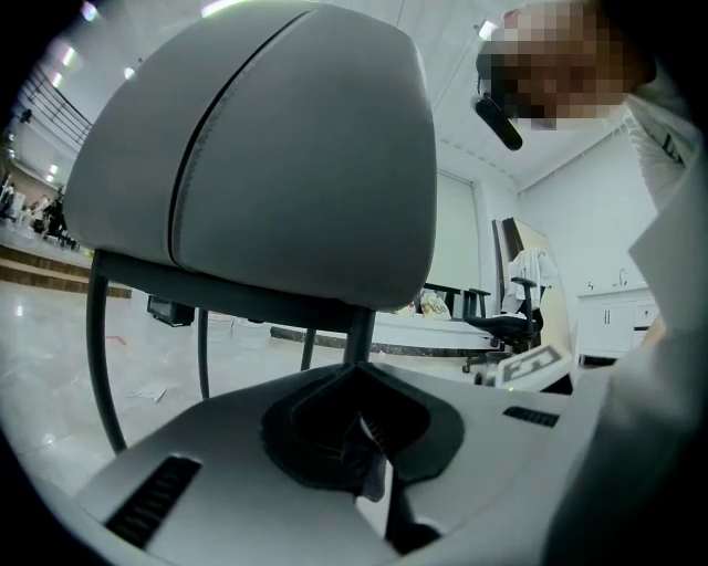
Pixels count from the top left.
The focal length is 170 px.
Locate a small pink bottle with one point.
small pink bottle not visible
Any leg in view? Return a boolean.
true
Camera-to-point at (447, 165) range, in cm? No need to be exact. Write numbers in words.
two hundred eight centimetres
